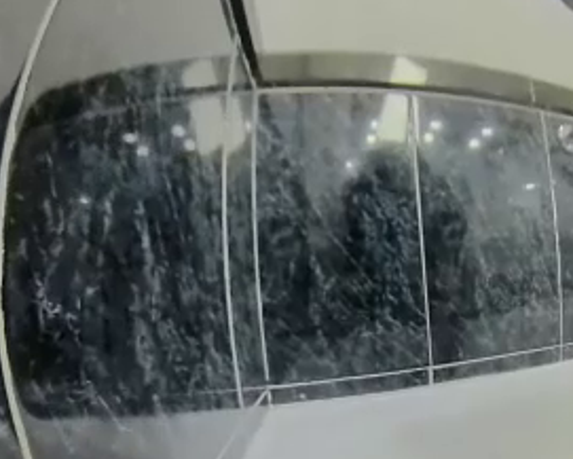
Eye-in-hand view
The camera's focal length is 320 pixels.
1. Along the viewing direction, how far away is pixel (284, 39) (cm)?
The depth of pixel (284, 39) is 48.5 cm.
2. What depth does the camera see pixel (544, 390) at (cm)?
The z-distance from the camera to pixel (544, 390) is 27.9 cm.
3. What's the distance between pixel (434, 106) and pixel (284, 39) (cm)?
The 3D distance between pixel (434, 106) and pixel (284, 39) comes to 24.3 cm.
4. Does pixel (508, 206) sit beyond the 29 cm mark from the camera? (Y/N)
Y
